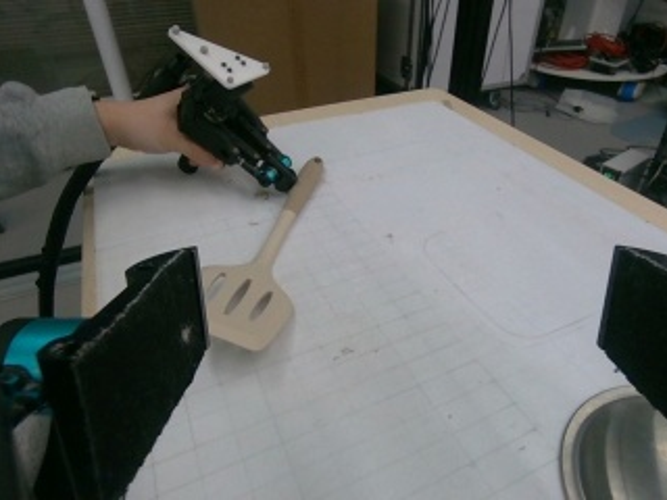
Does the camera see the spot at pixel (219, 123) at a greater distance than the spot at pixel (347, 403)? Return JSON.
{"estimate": true}

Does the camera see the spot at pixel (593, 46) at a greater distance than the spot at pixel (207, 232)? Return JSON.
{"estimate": true}

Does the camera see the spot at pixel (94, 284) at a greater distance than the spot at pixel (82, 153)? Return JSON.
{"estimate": false}

